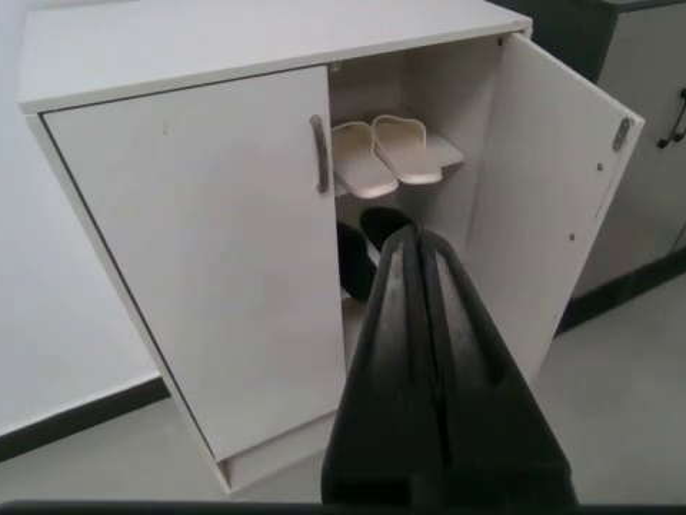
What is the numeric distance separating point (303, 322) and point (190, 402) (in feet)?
0.621

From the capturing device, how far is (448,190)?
786 mm

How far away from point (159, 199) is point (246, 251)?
11.7cm

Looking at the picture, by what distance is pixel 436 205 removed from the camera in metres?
0.838

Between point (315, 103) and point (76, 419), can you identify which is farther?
point (76, 419)

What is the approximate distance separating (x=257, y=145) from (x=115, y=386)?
76.2 centimetres

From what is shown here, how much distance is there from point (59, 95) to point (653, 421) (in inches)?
47.58

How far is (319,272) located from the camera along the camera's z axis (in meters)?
0.620

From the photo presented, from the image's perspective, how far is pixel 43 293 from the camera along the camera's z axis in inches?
31.87

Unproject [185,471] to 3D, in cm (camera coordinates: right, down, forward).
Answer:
(-31.5, 43.0, 95.6)

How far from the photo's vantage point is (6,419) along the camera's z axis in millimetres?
948

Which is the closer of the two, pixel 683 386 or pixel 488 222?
pixel 488 222

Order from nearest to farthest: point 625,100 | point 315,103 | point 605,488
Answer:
point 315,103
point 625,100
point 605,488

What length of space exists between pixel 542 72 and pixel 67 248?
2.416 feet

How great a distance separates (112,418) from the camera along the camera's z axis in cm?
103.9

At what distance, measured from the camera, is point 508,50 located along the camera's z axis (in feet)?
1.792

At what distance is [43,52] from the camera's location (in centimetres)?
43.9

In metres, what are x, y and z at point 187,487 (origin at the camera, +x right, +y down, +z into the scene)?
(-0.302, 0.451, 0.932)

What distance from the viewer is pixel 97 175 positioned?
42.1 cm

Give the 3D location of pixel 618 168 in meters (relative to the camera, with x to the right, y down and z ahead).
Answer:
(0.277, -0.090, 0.450)

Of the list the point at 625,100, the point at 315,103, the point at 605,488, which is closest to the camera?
the point at 315,103

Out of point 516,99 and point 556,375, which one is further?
point 556,375

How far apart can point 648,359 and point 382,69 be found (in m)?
0.945
